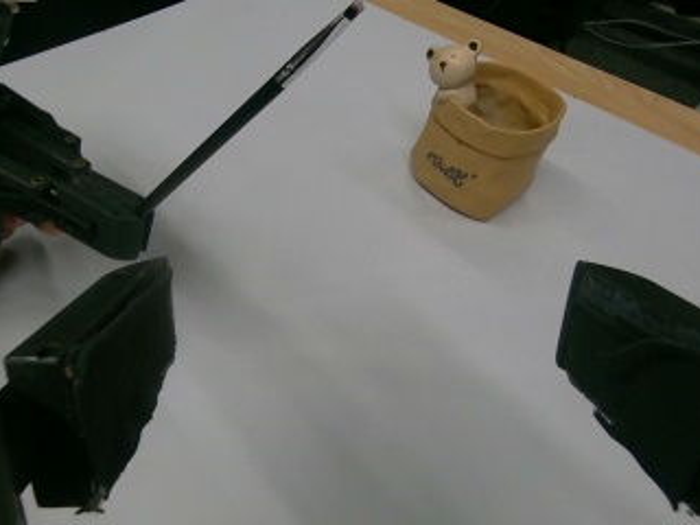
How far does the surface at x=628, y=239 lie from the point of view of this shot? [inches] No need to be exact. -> 13 inches
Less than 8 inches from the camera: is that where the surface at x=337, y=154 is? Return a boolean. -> false
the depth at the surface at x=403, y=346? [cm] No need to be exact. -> 27 centimeters
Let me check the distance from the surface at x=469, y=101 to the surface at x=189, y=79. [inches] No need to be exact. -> 11 inches
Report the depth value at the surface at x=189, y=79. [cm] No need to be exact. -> 43 centimeters
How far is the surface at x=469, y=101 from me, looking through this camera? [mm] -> 293 millimeters
